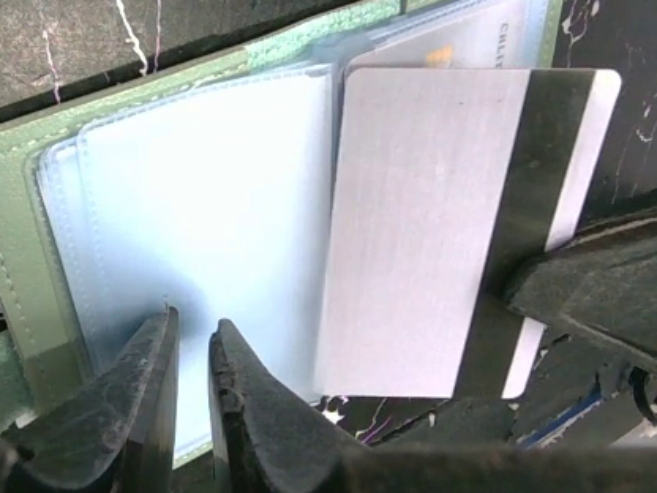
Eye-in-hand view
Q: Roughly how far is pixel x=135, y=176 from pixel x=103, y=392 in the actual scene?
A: 0.047m
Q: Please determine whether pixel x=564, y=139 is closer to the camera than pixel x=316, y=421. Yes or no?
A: no
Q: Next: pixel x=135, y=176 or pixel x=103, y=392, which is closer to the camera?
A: pixel x=103, y=392
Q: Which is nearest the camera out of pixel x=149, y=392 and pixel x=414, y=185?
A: pixel x=149, y=392
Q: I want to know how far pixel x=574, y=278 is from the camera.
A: 0.162m
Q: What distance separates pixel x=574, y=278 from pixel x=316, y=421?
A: 0.091m
